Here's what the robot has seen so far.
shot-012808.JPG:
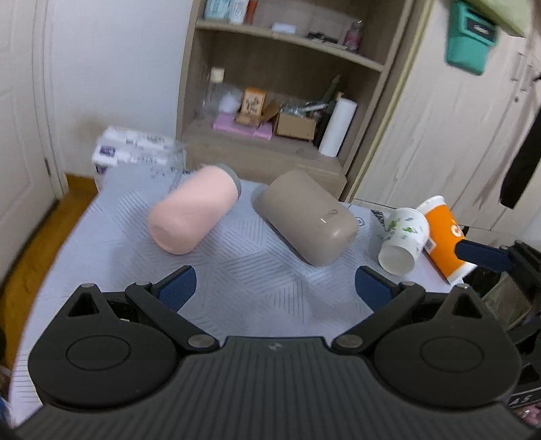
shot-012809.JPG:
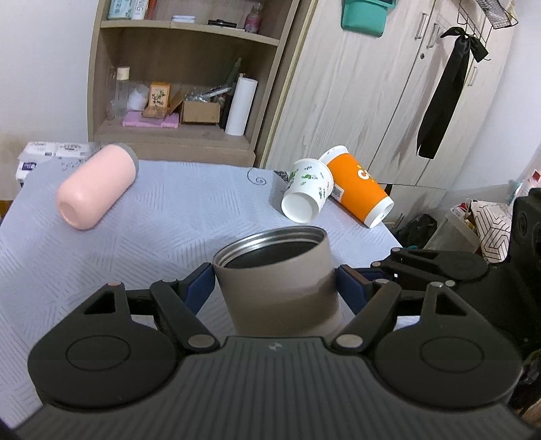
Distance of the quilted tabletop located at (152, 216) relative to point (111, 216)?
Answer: About 5.0 centimetres
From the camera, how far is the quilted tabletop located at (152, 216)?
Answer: About 26.4 centimetres
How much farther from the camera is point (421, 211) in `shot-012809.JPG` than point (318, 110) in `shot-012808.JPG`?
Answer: 44.4 centimetres
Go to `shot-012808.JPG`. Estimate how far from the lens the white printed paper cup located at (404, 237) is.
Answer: About 28.3 centimetres
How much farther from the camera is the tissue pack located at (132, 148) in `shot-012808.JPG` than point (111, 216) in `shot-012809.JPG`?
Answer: 47.5 centimetres
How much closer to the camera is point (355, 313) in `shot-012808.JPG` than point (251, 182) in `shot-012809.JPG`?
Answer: 13.8 centimetres
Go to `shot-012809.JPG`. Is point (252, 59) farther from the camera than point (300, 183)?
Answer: Yes
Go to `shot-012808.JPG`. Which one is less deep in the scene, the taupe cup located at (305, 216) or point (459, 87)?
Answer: The taupe cup located at (305, 216)
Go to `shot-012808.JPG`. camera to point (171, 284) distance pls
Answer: About 10.9 centimetres
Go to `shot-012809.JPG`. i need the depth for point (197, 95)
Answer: About 71.0 centimetres
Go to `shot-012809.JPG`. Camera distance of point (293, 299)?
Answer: About 11.5 centimetres
